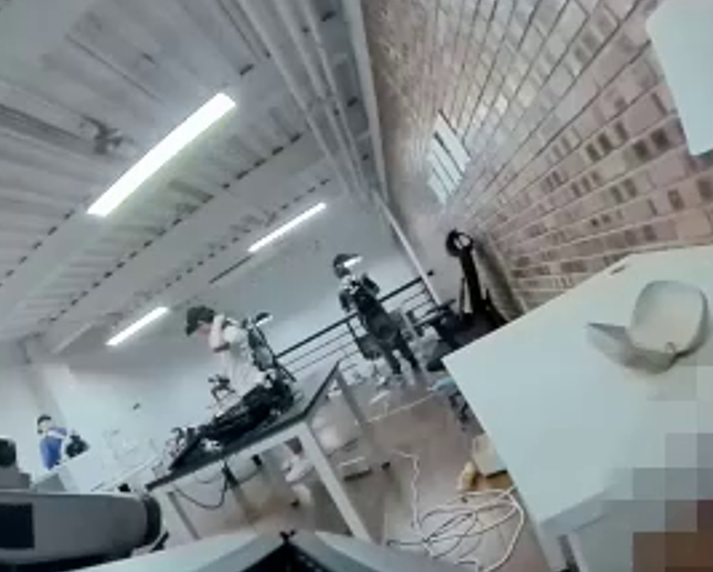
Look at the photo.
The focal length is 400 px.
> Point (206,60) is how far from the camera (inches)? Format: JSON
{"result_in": 97.0}
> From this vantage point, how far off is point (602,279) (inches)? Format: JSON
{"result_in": 38.7}
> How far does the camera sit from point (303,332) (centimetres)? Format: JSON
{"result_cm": 467.6}
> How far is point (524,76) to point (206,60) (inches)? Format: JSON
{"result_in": 86.7}
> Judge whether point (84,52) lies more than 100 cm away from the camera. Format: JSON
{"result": true}
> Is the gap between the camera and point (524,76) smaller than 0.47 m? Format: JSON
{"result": false}
